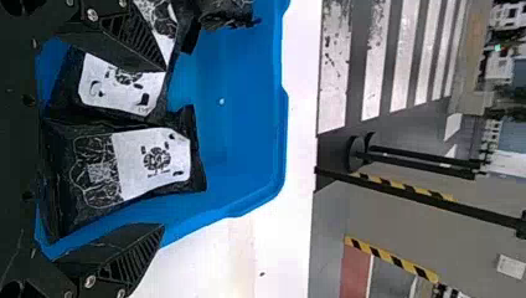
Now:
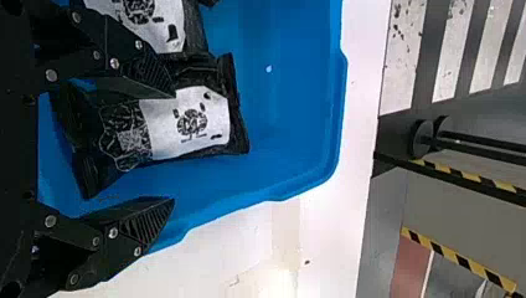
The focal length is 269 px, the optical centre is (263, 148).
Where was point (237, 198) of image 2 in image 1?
[200, 217]
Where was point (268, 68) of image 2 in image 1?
[221, 101]
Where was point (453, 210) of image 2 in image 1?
[386, 216]
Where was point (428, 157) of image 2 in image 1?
[362, 169]
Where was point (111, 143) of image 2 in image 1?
[80, 174]
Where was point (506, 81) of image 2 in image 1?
[417, 101]
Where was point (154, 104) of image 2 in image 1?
[125, 139]
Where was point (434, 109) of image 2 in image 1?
[364, 127]
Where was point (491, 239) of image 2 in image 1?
[417, 238]
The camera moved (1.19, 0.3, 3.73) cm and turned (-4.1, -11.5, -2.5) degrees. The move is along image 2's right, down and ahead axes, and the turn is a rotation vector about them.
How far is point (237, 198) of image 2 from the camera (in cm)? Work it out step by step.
Match in image 1: (200, 217)
Lens distortion: small
Corrected for the turn = (200, 217) rotated by (4.1, 11.5, 2.5) degrees = (253, 194)
Parallax in x = 253 − 237 = 16 px
Pixels from centre = 253 − 263 = -10 px
Depth = (focal length × move right − pixels from centre × move ahead) ÷ parallax = (269 × 1.19 − (-10) × 3.73) ÷ 16 = (320.11 − (-37.3)) ÷ 16 = 357.41 ÷ 16 = 22.3 cm
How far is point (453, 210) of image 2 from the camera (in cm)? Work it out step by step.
Match in image 1: (386, 216)
Lens distortion: small
Corrected for the turn = (386, 216) rotated by (4.1, 11.5, 2.5) degrees = (453, 210)
Parallax in x = 453 − 453 = 0 px, too small to triangulate
Depth by eye ≈ 202.2 cm
